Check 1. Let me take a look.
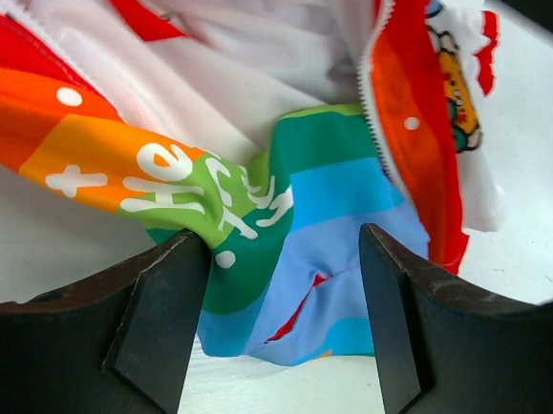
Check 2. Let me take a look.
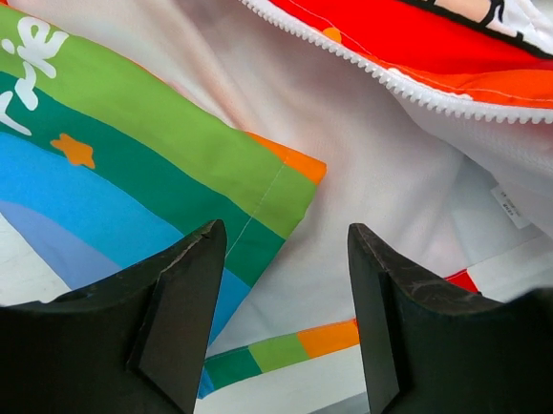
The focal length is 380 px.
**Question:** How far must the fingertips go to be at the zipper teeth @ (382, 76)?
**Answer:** around 7.1 centimeters

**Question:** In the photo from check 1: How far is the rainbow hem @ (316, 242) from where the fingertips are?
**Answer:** around 9.5 centimeters

